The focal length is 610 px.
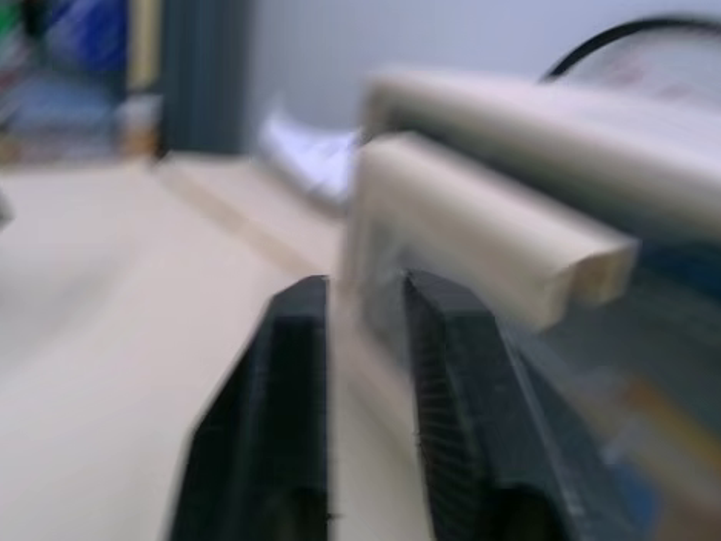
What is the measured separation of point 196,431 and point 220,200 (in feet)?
2.098

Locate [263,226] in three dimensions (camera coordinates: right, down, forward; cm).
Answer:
(-10.0, -4.6, 62.3)

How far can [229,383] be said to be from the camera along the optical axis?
0.229ft

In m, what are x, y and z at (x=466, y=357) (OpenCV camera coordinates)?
(0.012, 0.010, 0.070)

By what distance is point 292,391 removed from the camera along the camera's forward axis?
0.219 ft

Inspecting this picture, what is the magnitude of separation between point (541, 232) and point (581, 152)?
4.4 centimetres

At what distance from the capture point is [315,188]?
2.469ft

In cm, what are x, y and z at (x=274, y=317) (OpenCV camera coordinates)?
(-1.1, 0.6, 7.7)

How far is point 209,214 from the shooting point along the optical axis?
639mm

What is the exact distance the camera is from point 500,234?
0.191 meters

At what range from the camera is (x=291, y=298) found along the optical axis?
0.083 m

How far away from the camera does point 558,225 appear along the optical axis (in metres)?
0.191

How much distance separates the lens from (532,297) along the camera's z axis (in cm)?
17.5

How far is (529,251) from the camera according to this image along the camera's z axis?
0.587 ft
